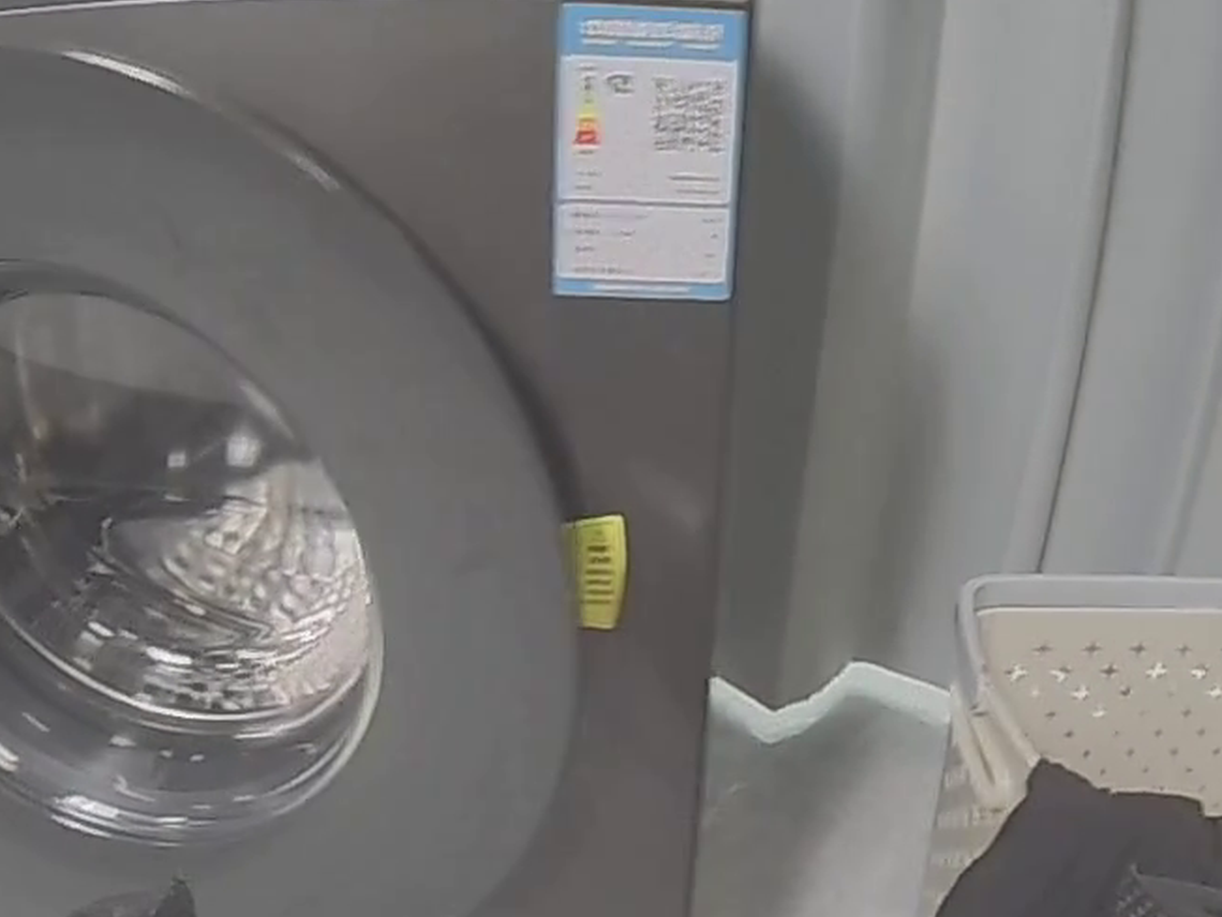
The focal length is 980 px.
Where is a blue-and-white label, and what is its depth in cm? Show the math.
Location: (655, 83)
Edges: (644, 297), (653, 9)
Span in pixels = √((653 − 644)² + (297 − 9)²) = 288 px
True span ≈ 10.9 cm
Distance from the camera = focal length × true span / span in pixels = 980 × 10.9 / 288 = 37.1 cm
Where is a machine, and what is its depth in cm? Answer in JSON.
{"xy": [178, 143], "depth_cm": 32.1}
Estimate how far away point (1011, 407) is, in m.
0.982
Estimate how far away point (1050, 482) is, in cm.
98.7
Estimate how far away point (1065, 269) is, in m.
0.916
